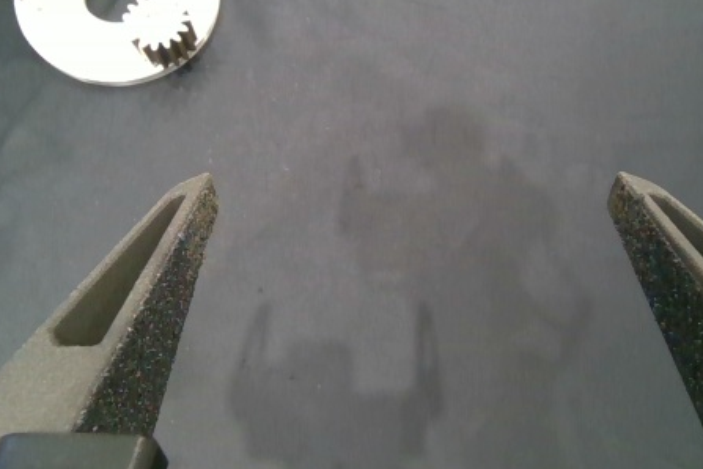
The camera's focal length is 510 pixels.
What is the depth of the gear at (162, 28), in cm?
33.4
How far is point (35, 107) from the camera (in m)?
0.344
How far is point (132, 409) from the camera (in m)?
0.081
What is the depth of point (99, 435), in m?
0.064
